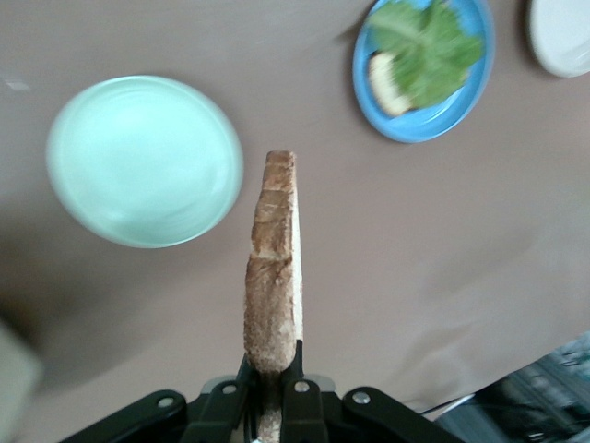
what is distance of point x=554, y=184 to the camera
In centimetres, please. Close to 63.5 centimetres.
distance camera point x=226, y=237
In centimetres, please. Its depth is about 49.6 centimetres.
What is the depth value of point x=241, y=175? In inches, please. Depth: 18.0 inches.
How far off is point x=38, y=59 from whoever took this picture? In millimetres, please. Its depth is about 363 millimetres.
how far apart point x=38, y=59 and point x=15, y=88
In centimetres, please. They're about 3.9 centimetres apart.
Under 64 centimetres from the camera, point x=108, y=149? Yes.
